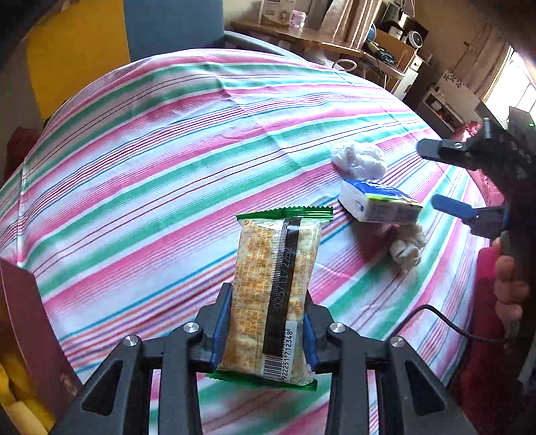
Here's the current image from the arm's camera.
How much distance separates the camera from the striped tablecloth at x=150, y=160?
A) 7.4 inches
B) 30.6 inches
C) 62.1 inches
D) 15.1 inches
A) 7.4 inches
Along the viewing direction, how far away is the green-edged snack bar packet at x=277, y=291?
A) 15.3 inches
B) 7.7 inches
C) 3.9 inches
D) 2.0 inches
C) 3.9 inches
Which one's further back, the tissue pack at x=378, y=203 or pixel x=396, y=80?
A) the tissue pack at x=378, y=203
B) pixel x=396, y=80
B) pixel x=396, y=80
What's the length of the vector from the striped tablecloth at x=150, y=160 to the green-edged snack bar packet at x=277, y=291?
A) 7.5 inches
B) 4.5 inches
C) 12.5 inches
A) 7.5 inches
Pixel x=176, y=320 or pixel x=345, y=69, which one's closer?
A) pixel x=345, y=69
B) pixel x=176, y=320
B) pixel x=176, y=320
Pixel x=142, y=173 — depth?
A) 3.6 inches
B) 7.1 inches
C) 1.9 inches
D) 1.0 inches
B) 7.1 inches
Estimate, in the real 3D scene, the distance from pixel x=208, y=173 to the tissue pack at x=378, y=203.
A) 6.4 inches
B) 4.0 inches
A) 6.4 inches
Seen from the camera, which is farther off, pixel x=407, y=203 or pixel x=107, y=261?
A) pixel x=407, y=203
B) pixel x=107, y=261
A) pixel x=407, y=203
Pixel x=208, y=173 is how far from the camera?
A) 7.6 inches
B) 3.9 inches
A) 7.6 inches
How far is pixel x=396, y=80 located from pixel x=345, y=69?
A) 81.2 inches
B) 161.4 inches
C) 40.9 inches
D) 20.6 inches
C) 40.9 inches
